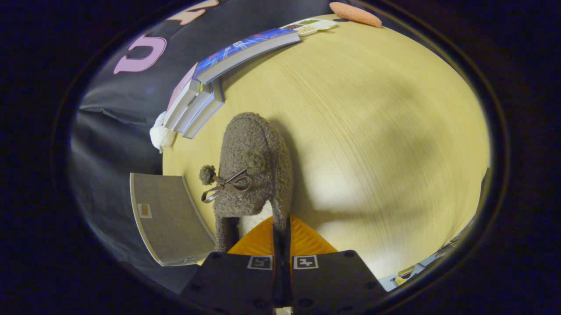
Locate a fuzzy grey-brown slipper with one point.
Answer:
(252, 170)

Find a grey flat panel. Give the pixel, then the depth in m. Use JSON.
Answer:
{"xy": [168, 216], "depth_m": 0.216}

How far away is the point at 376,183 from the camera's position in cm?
13.0

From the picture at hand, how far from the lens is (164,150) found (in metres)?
0.579

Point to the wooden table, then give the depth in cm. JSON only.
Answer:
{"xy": [372, 131], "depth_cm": 13.7}

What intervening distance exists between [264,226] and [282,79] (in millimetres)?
256

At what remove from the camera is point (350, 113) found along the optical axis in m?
0.152

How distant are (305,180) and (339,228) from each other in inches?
3.14

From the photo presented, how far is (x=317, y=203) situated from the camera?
0.530 feet

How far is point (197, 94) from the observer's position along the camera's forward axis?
0.821 feet

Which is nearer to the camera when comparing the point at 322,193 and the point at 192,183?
the point at 322,193

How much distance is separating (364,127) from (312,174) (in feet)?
0.292

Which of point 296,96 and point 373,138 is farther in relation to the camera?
point 296,96

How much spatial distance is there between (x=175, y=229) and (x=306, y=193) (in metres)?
0.281

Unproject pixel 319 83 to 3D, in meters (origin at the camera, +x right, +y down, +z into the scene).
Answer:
(0.053, -0.136, 0.177)

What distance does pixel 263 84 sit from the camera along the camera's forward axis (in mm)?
236

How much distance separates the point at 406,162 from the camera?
0.113 metres

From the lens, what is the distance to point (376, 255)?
11.1 centimetres

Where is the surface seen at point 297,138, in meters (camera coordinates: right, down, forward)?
(0.019, -0.038, 0.186)

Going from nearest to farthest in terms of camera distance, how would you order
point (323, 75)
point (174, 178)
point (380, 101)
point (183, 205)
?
point (380, 101) < point (323, 75) < point (183, 205) < point (174, 178)
